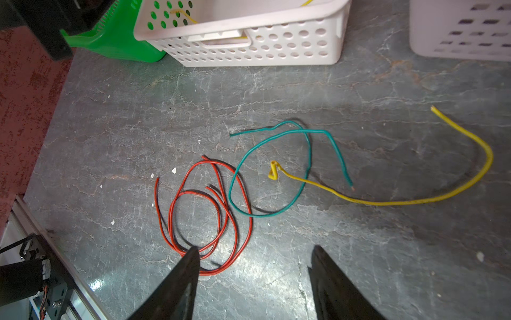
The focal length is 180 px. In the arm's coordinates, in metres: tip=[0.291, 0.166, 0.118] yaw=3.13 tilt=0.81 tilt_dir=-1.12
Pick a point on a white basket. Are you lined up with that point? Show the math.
White basket: at (263, 32)
Going straight down, the gripper lands at: (296, 232)
Error right in the picture ≈ -0.008 m
Error up in the picture ≈ 0.175 m
Picture right, in the arm's axes = (cos(yaw), sin(yaw)) = (cos(3.13), sin(3.13)) = (-1.000, 0.012)
Picture up, in the arm's axes = (-sin(yaw), cos(yaw)) = (-0.012, -1.000)
Move = error right · picture right + error up · picture up = -0.008 · (-1.000, 0.012) + 0.175 · (-0.012, -1.000) = (0.006, -0.175) m
Target = tip + move = (0.291, 0.166) + (0.006, -0.175) = (0.297, -0.009) m
Distance to move = √(0.006² + (-0.175)²) = 0.175 m
Lined up (within 0.02 m)? 0.175 ≥ 0.02, so no
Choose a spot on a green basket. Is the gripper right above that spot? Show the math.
Green basket: at (110, 40)
Going straight down, the gripper lands at: (296, 232)
Error right in the picture ≈ -0.223 m
Error up in the picture ≈ 0.228 m
Picture right, in the arm's axes = (cos(yaw), sin(yaw)) = (cos(3.13), sin(3.13)) = (-1.000, 0.012)
Picture up, in the arm's axes = (-sin(yaw), cos(yaw)) = (-0.012, -1.000)
Move = error right · picture right + error up · picture up = -0.223 · (-1.000, 0.012) + 0.228 · (-0.012, -1.000) = (0.220, -0.231) m
Target = tip + move = (0.291, 0.166) + (0.220, -0.231) = (0.511, -0.065) m
Distance to move = √(0.220² + (-0.231)²) = 0.319 m
Lined up (within 0.02 m)? 0.319 ≥ 0.02, so no
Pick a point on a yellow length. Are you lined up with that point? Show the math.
Yellow length: at (274, 176)
Going straight down, the gripper lands at: (296, 232)
Error right in the picture ≈ -0.023 m
Error up in the picture ≈ 0.056 m
Picture right, in the arm's axes = (cos(yaw), sin(yaw)) = (cos(3.13), sin(3.13)) = (-1.000, 0.012)
Picture up, in the arm's axes = (-sin(yaw), cos(yaw)) = (-0.012, -1.000)
Move = error right · picture right + error up · picture up = -0.023 · (-1.000, 0.012) + 0.056 · (-0.012, -1.000) = (0.022, -0.056) m
Target = tip + move = (0.291, 0.166) + (0.022, -0.056) = (0.313, 0.110) m
Distance to move = √(0.022² + (-0.056)²) = 0.060 m
Lined up (within 0.02 m)? 0.060 ≥ 0.02, so no
